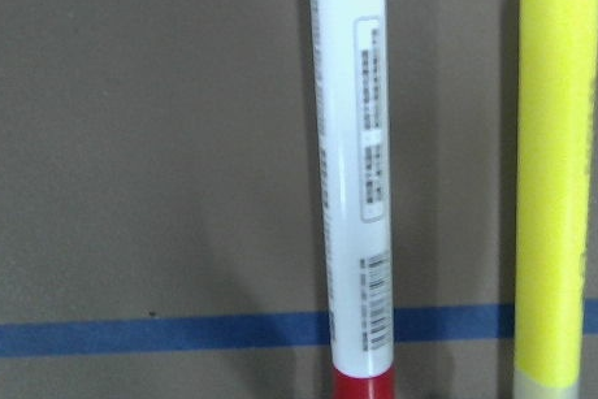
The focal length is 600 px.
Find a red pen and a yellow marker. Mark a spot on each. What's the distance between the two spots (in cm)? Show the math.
Red pen: at (358, 148), depth ~ 12.9 cm
Yellow marker: at (557, 187), depth ~ 13.2 cm
Difference in the image plane ~ 4.4 cm
Depth difference = 13.2 - 12.9 = 0.3 cm
Distance = sqrt(difference in the image plane**2 + depth difference**2) = sqrt(4.4**2 + 0.3**2) = 4.4 cm
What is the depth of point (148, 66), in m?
0.14
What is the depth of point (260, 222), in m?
0.15
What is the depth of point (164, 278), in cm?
15.5
